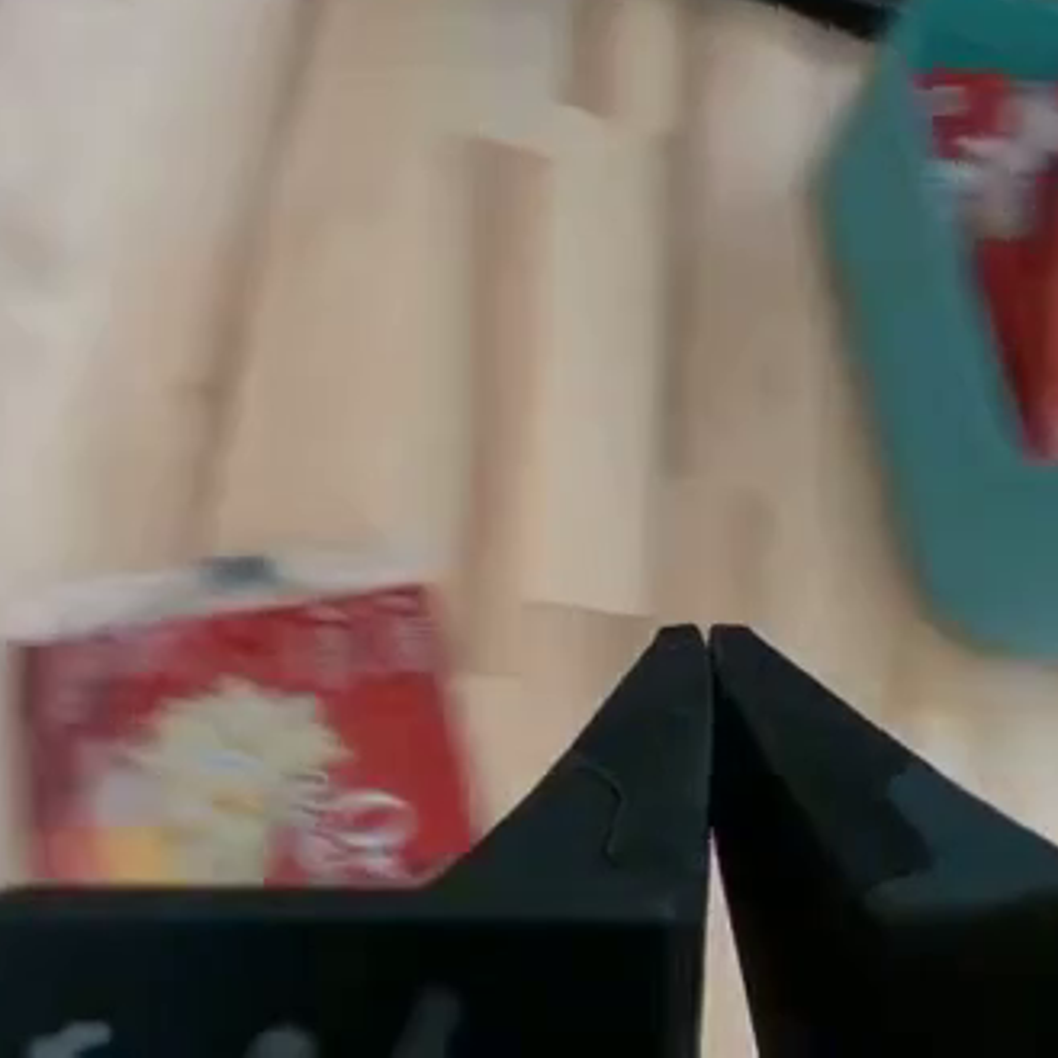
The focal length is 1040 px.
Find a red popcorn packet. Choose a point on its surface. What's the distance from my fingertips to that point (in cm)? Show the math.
Where the fingertips would meet: pixel (716, 659), depth ≈ 10.9 cm
Red popcorn packet: pixel (242, 750), depth ≈ 26.6 cm
Forward = object depth − fingertip depth = 26.6 − 10.9 = 15.7 cm
Right of the fingertips ≈ -10.6 cm
Down from the fingertips ≈ 5.0 cm
Total distance = √(forward² + right² + down²) = √(15.7² + (-10.6)² + 5.0²) = 19.6 cm
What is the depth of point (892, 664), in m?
0.353
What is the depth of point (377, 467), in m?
0.310
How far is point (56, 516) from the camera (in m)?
0.271
